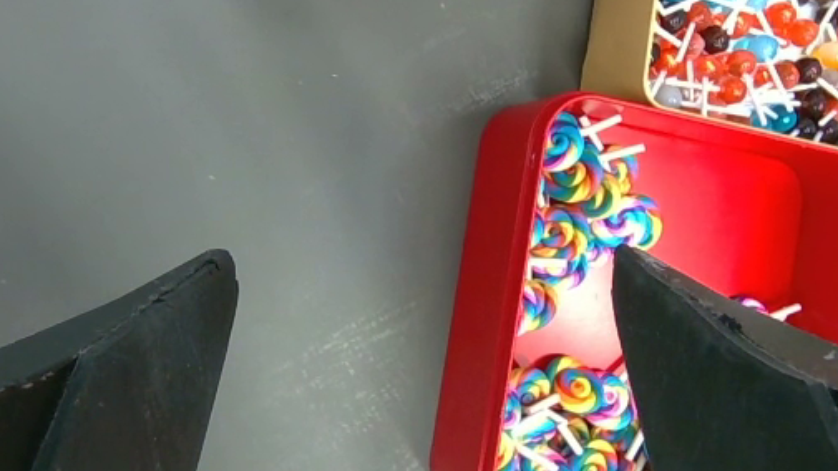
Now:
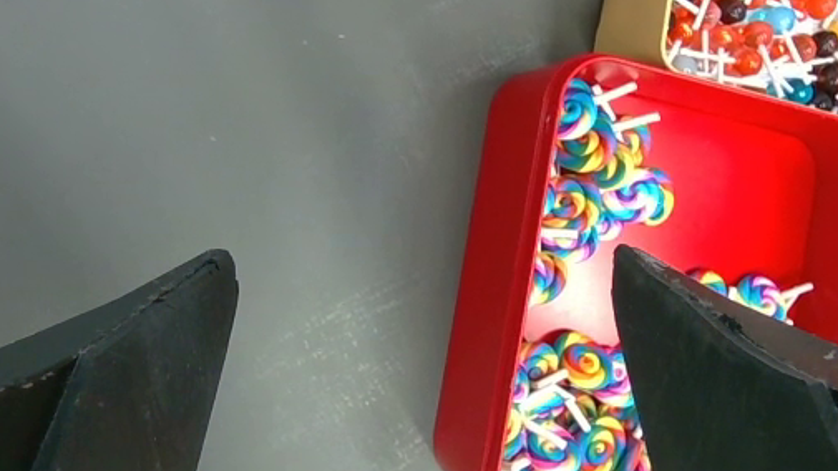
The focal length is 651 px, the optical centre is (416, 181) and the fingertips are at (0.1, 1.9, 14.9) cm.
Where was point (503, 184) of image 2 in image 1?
[493, 215]
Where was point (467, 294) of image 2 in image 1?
[461, 320]
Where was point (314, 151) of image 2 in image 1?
[311, 180]
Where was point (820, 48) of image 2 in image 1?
[803, 75]
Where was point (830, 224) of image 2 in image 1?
[817, 246]
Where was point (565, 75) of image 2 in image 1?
[549, 114]
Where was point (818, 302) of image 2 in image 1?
[806, 322]
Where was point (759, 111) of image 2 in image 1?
[743, 140]
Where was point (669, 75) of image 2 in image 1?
[652, 111]
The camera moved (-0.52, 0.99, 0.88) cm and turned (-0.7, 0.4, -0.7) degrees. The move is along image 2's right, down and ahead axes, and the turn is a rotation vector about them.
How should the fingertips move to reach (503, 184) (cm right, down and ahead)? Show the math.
Same point in image 1: (493, 215)
Lens distortion: small
With the camera's turn undone = (493, 215) rotated by (0.7, -0.4, 0.7) degrees = (488, 208)
Disparity in y = 208 − 184 = 24 px
Pixels from centre = 208 − 181 = 27 px
Depth = (focal length × move down − pixels from centre × move ahead) / disparity = (651 × 0.99 − 27 × 0.88) / 24 = (644.49 − 23.76) / 24 = 620.73 / 24 = 25.9 cm
Right of the camera = (x − centre x) × depth / focal length = (503 − 416) × 25.9 / 651 = 3.5 cm
Down from the camera = (y − centre y) × depth / focal length = (184 − 181) × 25.9 / 651 = 0.1 cm
From the fingertips = (right, down, depth) − fingertips = (3.5, 0.1, 25.9) − (0.1, 1.9, 14.9) = (3.4, -1.8, 11.0) cm
Between the fingers? no
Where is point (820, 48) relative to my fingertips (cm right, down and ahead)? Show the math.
Same point in image 1: (803, 75)
Lens distortion: small
With the camera's turn undone = (803, 75) rotated by (0.7, -0.4, 0.7) degrees = (799, 72)
Disparity in y = 72 − 48 = 24 px
Pixels from centre = 72 − 181 = -109 px
Depth = (focal length × move down − pixels from centre × move ahead) / disparity = (651 × 0.99 − (-109) × 0.88) / 24 = (644.49 − (-95.92)) / 24 = 740.41 / 24 = 30.9 cm
Right of the camera ≈ 19.5 cm
Down from the camera ≈ -6.4 cm
From the fingertips = (right, down, depth) − fingertips = (19.5, -6.4, 30.9) − (0.1, 1.9, 14.9) = (19.4, -8.3, 16.0) cm
Between the fingers? no
